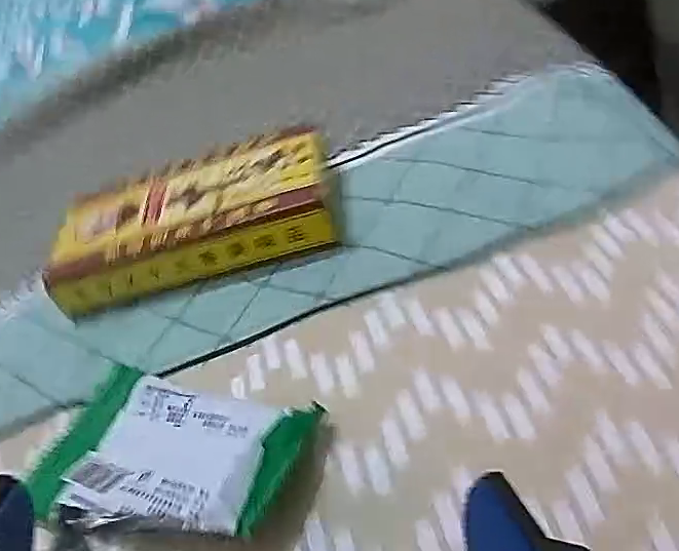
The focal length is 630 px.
does the green-and-white wrapper near <187, 447> sit further than 30 cm away from the lens
(Y/N) Answer: N
At which pixel can you see a yellow box, and how far away, in centimeters? Answer: <197, 222>, 24.2 cm
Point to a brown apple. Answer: not found
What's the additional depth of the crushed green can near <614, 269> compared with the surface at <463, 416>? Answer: not in this picture
